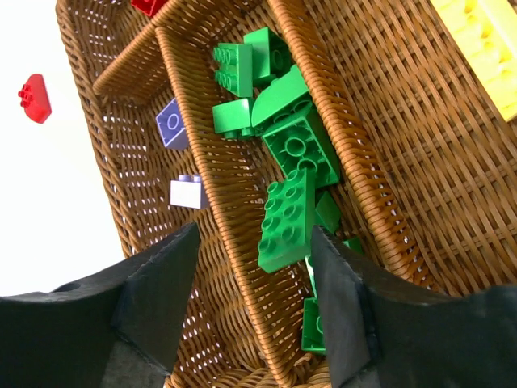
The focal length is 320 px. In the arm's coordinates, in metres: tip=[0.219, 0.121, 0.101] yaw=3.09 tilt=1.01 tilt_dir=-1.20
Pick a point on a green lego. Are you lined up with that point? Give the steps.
Green lego: pixel (287, 224)
Spot straight below the gripper: (280, 227)
Gap right in the image ~ 0.004 m
Gap up in the image ~ 0.001 m
Image right, in the arm's axes = (cos(yaw), sin(yaw)) = (cos(3.09), sin(3.09)) = (-0.999, 0.052)
Image up, in the arm's axes = (-sin(yaw), cos(yaw)) = (-0.052, -0.999)
Move = gap right * image right + gap up * image up = 0.004 * (-0.999, 0.052) + 0.001 * (-0.052, -0.999) = (-0.004, -0.001) m
Goal = tip + move = (0.219, 0.121) + (-0.004, -0.001) = (0.215, 0.120) m
Distance to move = sqrt((-0.004)**2 + (-0.001)**2) = 0.004 m
Lined up (within 0.02 m)? 0.004 < 0.02, so yes
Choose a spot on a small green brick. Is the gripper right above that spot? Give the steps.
Small green brick: pixel (234, 76)
Spot straight below the gripper: (280, 227)
Gap right in the image ~ -0.045 m
Gap up in the image ~ 0.096 m
Image right, in the arm's axes = (cos(yaw), sin(yaw)) = (cos(3.09), sin(3.09)) = (-0.999, 0.052)
Image up, in the arm's axes = (-sin(yaw), cos(yaw)) = (-0.052, -0.999)
Move = gap right * image right + gap up * image up = -0.045 * (-0.999, 0.052) + 0.096 * (-0.052, -0.999) = (0.040, -0.098) m
Goal = tip + move = (0.219, 0.121) + (0.040, -0.098) = (0.259, 0.023) m
Distance to move = sqrt(0.040**2 + (-0.098)**2) = 0.106 m
Lined up (within 0.02 m)? 0.106 >= 0.02, so no
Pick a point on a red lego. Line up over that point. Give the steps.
Red lego: pixel (33, 93)
Spot straight below the gripper: (280, 227)
Gap right in the image ~ -0.401 m
Gap up in the image ~ 0.153 m
Image right, in the arm's axes = (cos(yaw), sin(yaw)) = (cos(3.09), sin(3.09)) = (-0.999, 0.052)
Image up, in the arm's axes = (-sin(yaw), cos(yaw)) = (-0.052, -0.999)
Move = gap right * image right + gap up * image up = -0.401 * (-0.999, 0.052) + 0.153 * (-0.052, -0.999) = (0.393, -0.174) m
Goal = tip + move = (0.219, 0.121) + (0.393, -0.174) = (0.612, -0.053) m
Distance to move = sqrt(0.393**2 + (-0.174)**2) = 0.430 m
Lined up before moving (within 0.02 m)? 0.430 >= 0.02, so no
